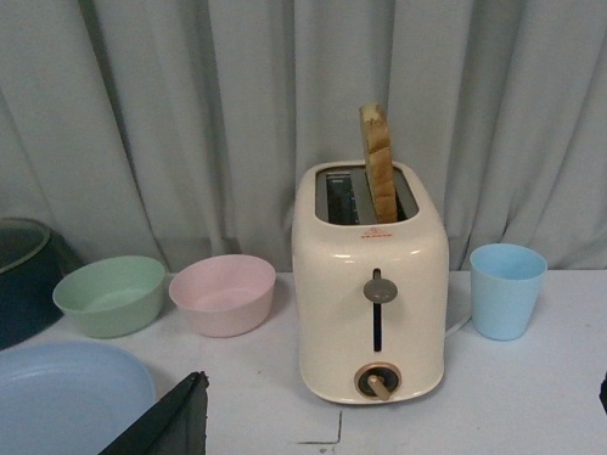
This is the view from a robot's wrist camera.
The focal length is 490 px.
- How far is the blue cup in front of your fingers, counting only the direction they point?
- 0.325 m
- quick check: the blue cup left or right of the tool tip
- Right
